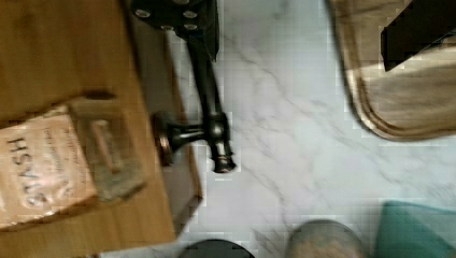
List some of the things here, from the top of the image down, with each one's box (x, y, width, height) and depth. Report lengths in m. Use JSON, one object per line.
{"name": "wooden tray", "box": [329, 0, 127, 141], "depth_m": 0.358}
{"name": "wooden drawer", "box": [0, 0, 201, 258], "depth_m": 0.275}
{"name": "stasher bag box", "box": [0, 97, 145, 134], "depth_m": 0.244}
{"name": "teal container", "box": [374, 201, 82, 57], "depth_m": 0.351}

